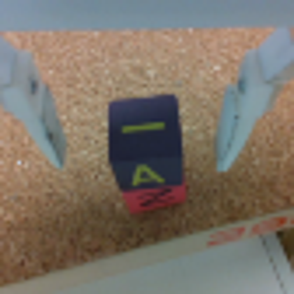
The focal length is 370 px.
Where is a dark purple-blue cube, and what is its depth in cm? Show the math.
Position in the image: (148, 148)
Opposite edges: (145, 99), (145, 187)
Span in the image = 187 - 99 = 88 px
Real span ≈ 4.4 cm
Distance = focal length * real span / span in the image = 370 * 4.4 / 88 = 18.5 cm
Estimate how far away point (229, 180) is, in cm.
22.6
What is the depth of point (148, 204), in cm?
21.2
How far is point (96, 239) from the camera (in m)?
0.214
